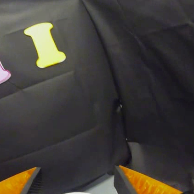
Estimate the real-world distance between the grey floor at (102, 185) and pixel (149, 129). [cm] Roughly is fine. ~56 cm
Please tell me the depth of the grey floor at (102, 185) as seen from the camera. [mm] ~901 mm
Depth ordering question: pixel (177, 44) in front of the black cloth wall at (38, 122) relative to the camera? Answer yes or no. yes
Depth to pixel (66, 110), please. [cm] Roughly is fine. ~78 cm
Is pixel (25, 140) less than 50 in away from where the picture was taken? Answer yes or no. yes
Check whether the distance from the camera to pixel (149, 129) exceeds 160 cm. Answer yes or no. no
